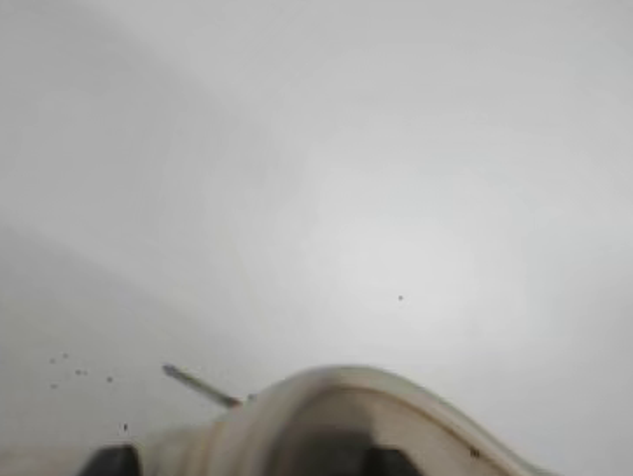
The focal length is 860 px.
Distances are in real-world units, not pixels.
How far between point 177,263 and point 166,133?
4.1cm

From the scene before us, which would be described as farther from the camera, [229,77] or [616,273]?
[616,273]

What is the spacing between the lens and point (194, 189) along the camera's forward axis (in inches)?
10.60

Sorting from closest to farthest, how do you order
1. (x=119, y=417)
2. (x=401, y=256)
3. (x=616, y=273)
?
1. (x=119, y=417)
2. (x=401, y=256)
3. (x=616, y=273)

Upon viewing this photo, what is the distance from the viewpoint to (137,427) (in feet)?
0.79

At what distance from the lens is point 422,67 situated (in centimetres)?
33.7

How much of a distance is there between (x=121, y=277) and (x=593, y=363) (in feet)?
0.67

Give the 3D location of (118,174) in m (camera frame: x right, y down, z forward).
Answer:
(-0.060, -0.019, 0.255)

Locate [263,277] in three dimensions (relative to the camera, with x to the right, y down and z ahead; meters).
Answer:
(-0.017, 0.013, 0.276)

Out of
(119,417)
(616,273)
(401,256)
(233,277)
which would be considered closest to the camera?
(119,417)

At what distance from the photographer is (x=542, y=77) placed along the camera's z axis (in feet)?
1.23

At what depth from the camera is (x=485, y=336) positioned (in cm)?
32.7

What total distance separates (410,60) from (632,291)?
0.14 meters

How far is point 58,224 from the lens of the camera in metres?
0.24

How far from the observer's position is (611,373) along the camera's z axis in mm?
362

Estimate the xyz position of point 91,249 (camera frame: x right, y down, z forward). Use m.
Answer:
(-0.065, 0.003, 0.245)

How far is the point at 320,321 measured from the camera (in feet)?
0.94

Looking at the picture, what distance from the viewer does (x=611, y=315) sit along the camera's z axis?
1.211 ft

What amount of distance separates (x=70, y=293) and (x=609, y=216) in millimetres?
240

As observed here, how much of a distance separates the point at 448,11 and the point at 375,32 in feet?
0.13

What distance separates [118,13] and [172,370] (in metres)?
0.11

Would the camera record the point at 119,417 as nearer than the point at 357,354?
Yes

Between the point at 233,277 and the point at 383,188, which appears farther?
the point at 383,188
